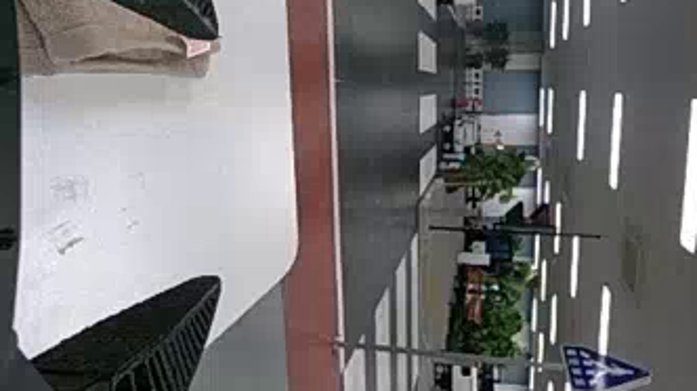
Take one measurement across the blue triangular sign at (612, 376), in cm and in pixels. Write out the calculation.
Real size ≈ 49.0 cm
Endpoints: (564, 370), (650, 381)
Apparent size = √((650 - 564)² + (381 - 370)²) = 87 px
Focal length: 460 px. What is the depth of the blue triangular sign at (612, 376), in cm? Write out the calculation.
Depth = focal length × real size / apparent size = 460 × 49.0 / 87 = 259.1 cm
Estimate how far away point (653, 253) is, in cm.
468.8
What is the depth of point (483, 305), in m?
11.693
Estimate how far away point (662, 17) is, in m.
4.541
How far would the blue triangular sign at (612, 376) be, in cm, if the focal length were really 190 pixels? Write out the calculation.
Depth = focal length × real size / apparent size = 190 × 49.0 / 87 = 107.0 cm
